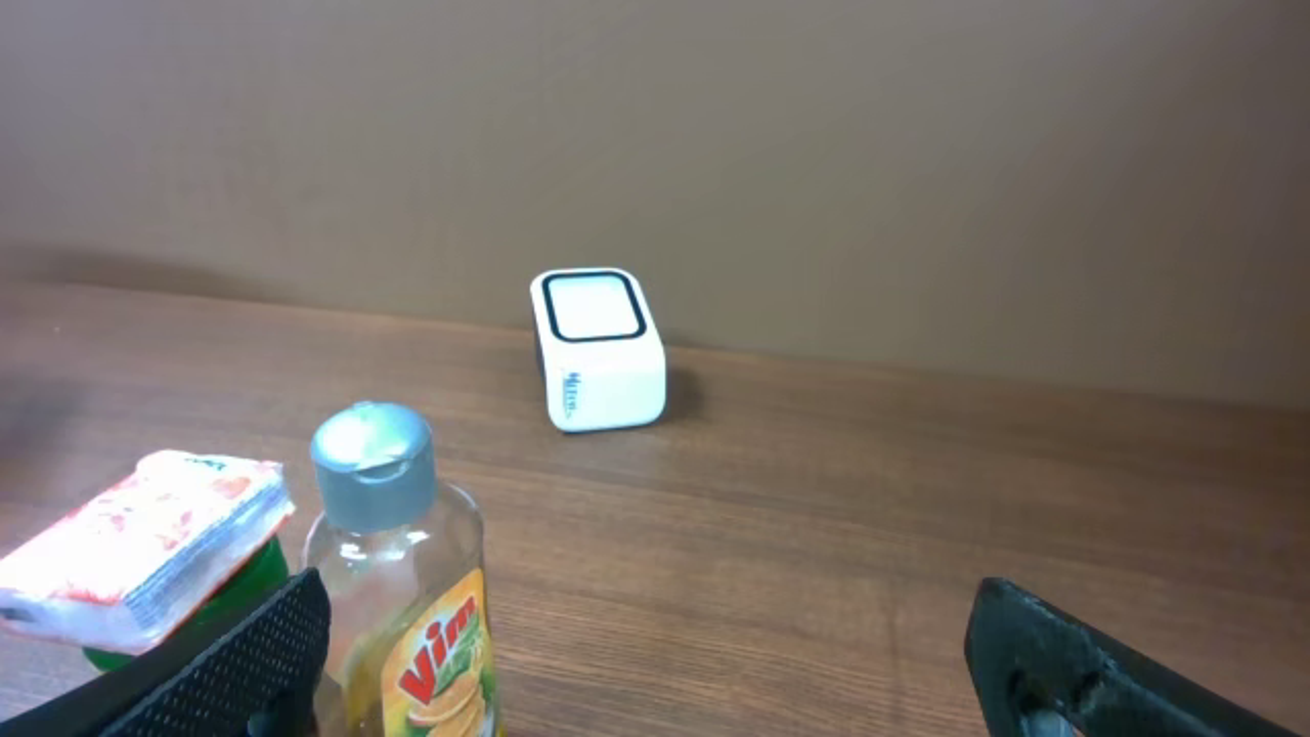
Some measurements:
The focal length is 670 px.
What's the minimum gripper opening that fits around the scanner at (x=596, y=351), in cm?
9.1 centimeters
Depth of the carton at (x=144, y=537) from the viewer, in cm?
21.3 centimeters
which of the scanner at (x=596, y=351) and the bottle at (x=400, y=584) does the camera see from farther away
the scanner
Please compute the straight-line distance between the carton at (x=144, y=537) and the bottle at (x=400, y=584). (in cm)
9.6 centimeters
